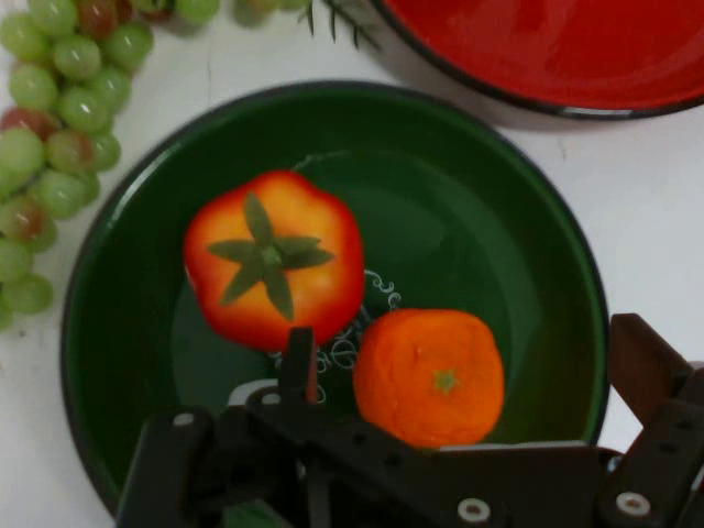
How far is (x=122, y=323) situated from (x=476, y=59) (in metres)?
0.200

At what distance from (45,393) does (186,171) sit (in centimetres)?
11.1

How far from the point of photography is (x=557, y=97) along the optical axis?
0.290 m

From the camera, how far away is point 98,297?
268 mm

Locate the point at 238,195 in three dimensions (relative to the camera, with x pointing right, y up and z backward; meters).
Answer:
(-0.044, 0.026, -0.255)

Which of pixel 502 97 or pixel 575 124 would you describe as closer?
pixel 502 97

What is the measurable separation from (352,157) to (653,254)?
0.145m

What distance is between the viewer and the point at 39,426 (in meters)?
0.281

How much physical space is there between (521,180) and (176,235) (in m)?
0.153

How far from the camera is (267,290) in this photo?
9.65 inches

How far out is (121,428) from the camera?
10.33 inches

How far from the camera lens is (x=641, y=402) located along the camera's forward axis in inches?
6.51

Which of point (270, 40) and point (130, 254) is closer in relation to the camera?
point (130, 254)

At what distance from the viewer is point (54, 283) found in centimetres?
29.3

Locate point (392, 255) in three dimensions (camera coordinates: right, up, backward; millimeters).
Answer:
(18, 3, -304)

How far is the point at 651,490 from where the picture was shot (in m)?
0.095

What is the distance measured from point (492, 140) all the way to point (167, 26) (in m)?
0.164

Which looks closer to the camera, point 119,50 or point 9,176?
point 9,176

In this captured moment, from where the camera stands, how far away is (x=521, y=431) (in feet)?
0.927

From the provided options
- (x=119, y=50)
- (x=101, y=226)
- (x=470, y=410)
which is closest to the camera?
(x=470, y=410)

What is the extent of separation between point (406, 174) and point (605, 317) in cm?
10.7

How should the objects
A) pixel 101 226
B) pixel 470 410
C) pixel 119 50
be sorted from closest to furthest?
pixel 470 410
pixel 101 226
pixel 119 50

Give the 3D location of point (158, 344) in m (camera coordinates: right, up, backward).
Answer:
(-0.083, -0.035, -0.287)
